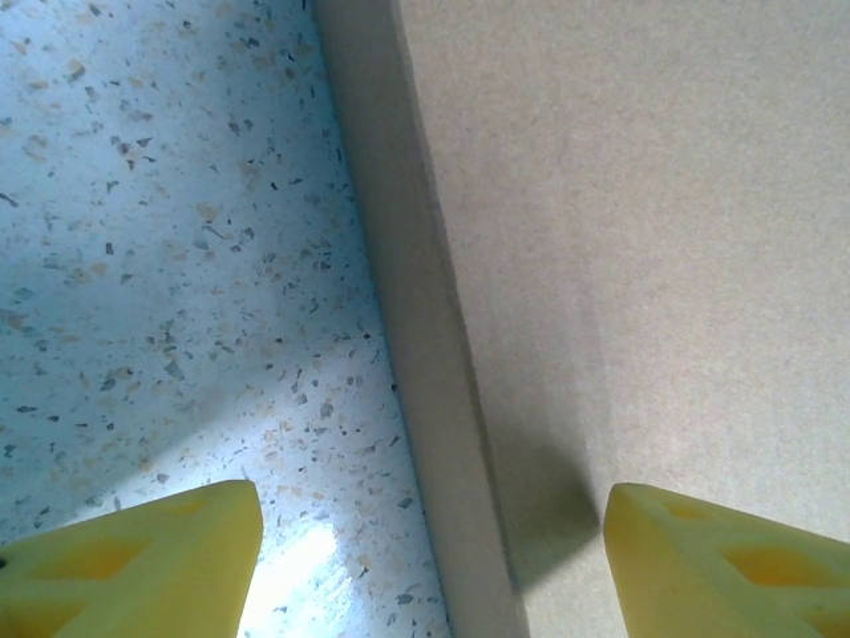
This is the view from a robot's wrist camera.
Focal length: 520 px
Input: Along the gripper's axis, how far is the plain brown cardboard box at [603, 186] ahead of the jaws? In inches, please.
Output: 1.3 in
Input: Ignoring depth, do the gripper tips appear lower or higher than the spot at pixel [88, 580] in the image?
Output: Higher
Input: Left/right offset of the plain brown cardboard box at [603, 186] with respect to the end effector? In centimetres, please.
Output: Right 3.2 cm
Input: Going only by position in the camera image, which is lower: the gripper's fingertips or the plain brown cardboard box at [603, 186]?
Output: The gripper's fingertips
